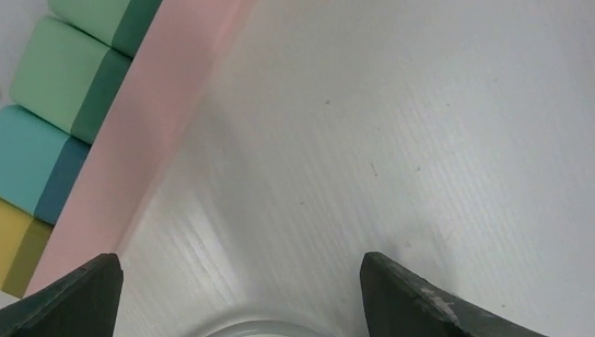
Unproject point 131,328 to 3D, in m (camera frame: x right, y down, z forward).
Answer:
(-0.089, 0.086, 0.240)

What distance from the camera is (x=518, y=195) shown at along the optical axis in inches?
9.66

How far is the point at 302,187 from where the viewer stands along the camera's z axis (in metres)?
0.235

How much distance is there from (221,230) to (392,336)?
0.434 feet

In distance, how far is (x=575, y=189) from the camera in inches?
9.74

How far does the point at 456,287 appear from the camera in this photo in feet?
0.826

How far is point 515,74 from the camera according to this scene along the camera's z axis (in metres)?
0.234

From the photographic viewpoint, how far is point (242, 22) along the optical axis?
0.215 m

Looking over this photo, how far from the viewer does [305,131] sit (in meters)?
0.230

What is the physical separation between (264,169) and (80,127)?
8.6cm

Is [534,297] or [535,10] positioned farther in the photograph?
[534,297]

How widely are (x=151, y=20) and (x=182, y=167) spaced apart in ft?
0.231

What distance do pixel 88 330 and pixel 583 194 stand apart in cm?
23.9

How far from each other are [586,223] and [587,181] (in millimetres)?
22

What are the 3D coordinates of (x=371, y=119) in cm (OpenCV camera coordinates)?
(3.4, -2.3, 23.2)

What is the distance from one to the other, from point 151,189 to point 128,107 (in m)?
0.039

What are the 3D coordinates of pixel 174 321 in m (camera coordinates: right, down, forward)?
(-0.065, 0.081, 0.241)

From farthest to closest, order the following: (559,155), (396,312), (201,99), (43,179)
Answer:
(559,155) → (201,99) → (43,179) → (396,312)

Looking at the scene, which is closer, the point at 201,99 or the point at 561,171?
the point at 201,99

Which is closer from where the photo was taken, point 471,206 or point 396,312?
point 396,312

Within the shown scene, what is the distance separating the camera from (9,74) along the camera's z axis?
0.694 ft

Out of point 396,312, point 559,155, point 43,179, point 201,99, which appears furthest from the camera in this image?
point 559,155

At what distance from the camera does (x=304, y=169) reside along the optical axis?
23.3cm
